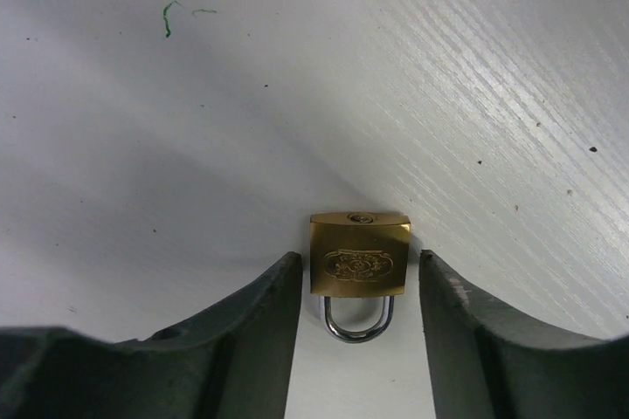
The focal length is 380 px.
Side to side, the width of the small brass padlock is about 35 millimeters.
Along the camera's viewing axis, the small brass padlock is 138 millimeters out.
